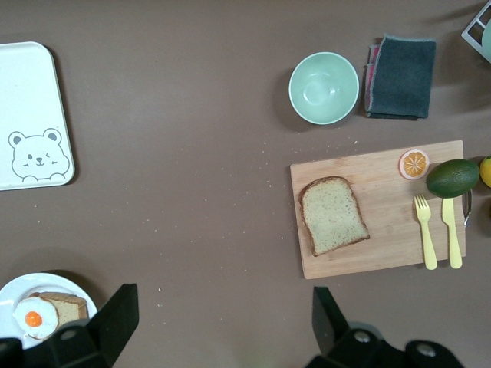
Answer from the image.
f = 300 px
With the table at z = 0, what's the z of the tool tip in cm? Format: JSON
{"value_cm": 42.9}
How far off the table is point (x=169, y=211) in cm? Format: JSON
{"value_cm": 0.0}
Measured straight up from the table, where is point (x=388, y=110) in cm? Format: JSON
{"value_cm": 2.2}
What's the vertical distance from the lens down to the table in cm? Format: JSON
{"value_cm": 58.0}
